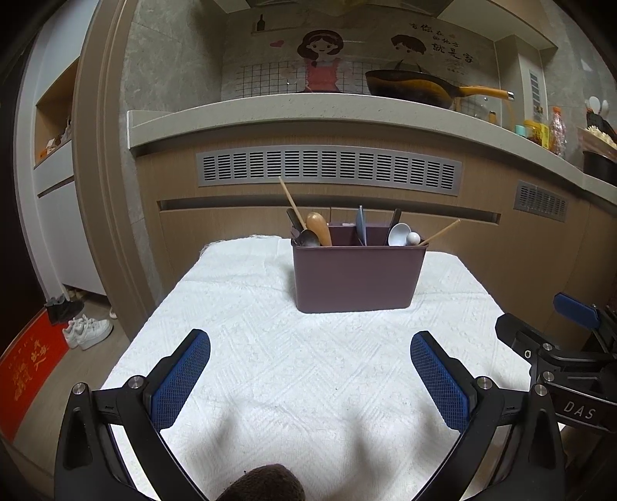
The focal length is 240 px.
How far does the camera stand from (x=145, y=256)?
1.829 ft

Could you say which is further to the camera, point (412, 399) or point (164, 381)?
point (412, 399)

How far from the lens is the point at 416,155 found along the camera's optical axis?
0.428m

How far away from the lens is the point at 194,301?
0.354 metres

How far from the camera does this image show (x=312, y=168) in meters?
0.463

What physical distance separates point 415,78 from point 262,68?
697mm

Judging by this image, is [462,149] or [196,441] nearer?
[196,441]

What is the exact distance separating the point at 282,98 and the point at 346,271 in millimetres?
349

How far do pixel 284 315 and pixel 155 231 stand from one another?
481 millimetres

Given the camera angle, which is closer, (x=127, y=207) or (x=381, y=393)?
(x=381, y=393)

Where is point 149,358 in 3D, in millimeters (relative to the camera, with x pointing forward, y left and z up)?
(242, 212, -129)

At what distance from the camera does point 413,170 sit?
17.45 inches

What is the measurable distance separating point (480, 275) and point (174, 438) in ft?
2.377

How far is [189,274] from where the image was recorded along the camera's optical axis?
16.76 inches

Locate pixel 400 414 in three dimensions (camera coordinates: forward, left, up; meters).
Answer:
(0.191, -0.093, -0.157)

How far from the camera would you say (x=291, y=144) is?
1.454 feet

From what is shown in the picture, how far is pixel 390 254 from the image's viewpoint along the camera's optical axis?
0.301 metres

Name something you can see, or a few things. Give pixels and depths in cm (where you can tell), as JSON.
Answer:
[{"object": "white ladle", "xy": [399, 233], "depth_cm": 34.0}, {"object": "wooden spoon", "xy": [319, 228], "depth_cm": 34.8}, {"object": "white textured cloth", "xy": [293, 347], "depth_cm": 28.2}, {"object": "yellow-handled wok", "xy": [417, 87], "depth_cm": 49.4}, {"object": "red mat", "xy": [27, 370]}, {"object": "dark purple utensil caddy", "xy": [355, 278], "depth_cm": 31.4}]
